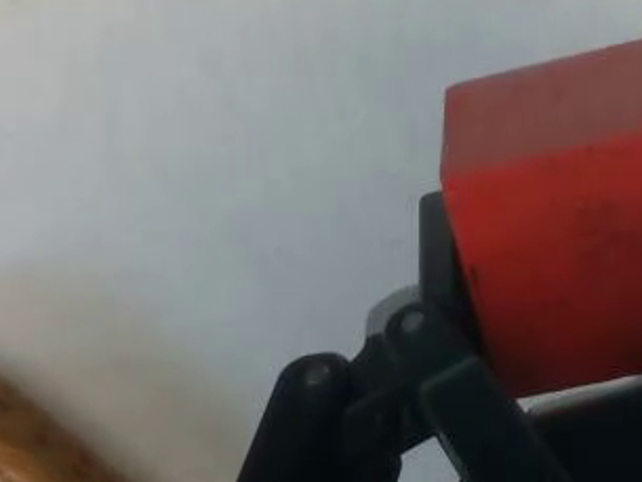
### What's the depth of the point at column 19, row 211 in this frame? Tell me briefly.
Estimated at 49.8 cm.

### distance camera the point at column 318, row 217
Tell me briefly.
It's 48.7 cm away.

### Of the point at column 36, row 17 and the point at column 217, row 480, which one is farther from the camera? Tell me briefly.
The point at column 217, row 480, by depth.

